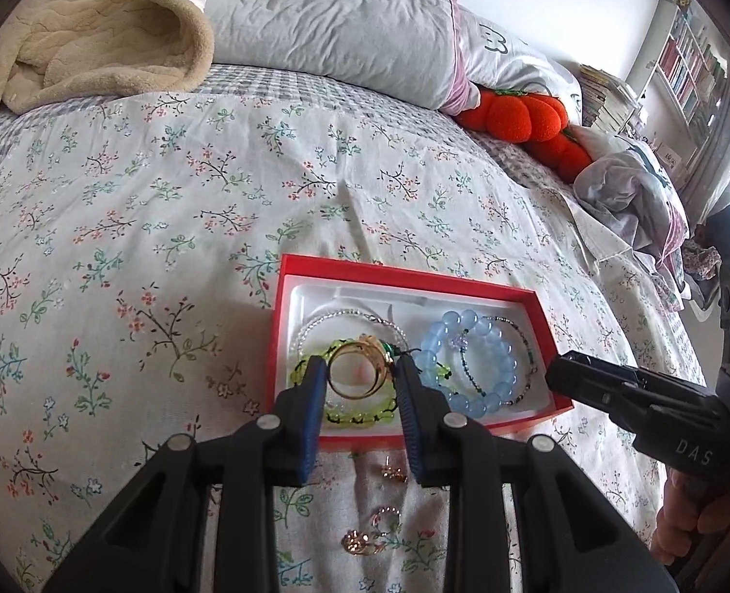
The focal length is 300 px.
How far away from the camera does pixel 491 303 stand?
0.191 m

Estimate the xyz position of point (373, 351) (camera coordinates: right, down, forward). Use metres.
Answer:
(0.004, 0.025, 0.134)

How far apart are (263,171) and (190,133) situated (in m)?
0.106

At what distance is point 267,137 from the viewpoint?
0.285 meters

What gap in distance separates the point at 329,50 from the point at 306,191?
395mm

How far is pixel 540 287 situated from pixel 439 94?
1.577 ft

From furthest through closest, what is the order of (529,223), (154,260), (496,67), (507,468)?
(496,67), (529,223), (154,260), (507,468)

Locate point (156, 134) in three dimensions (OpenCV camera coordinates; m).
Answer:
(-0.237, -0.184, 0.241)

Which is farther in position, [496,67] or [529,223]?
[496,67]

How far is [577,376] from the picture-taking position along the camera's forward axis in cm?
12.0

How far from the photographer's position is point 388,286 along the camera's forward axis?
0.173 m

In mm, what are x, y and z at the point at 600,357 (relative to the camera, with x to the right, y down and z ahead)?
(294, 77, 280)

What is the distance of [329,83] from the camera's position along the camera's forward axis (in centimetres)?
49.1

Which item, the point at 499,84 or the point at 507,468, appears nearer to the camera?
the point at 507,468

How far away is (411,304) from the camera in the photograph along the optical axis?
7.05 inches

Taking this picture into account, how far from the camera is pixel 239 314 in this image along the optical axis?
175 mm

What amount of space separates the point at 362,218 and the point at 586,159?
0.769 m

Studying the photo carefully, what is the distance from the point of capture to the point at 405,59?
455mm

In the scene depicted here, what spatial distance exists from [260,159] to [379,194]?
5.53 inches

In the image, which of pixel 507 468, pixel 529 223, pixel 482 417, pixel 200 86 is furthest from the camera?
pixel 529 223

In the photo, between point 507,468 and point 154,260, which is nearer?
point 507,468

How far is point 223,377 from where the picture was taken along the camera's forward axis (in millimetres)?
149

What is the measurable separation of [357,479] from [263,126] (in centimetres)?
34.6
